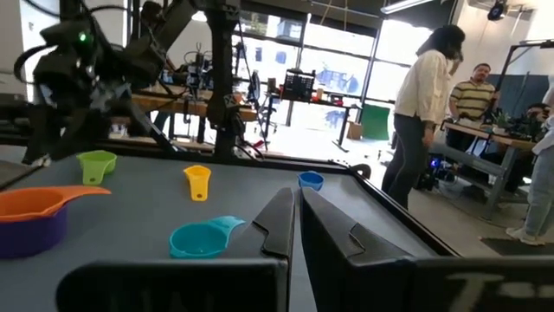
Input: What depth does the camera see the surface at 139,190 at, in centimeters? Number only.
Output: 55.6
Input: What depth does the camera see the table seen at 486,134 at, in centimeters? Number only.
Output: 277.0
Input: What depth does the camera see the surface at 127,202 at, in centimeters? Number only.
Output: 50.0
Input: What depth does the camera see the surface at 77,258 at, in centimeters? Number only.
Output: 34.6
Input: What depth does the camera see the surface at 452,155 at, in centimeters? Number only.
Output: 346.2
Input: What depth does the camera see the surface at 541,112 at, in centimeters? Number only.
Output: 278.5
